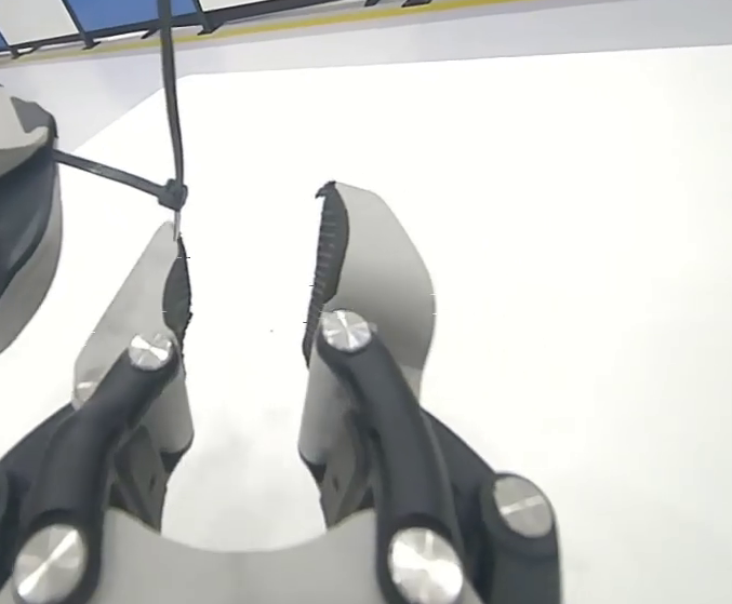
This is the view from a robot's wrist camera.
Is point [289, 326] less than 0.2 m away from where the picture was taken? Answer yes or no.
No.
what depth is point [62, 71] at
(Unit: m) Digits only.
2.79
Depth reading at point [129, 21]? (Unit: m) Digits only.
2.84
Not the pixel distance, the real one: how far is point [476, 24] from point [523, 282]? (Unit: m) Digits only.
1.97
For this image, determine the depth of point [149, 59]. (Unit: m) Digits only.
2.53
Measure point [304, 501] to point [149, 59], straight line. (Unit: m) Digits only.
3.04
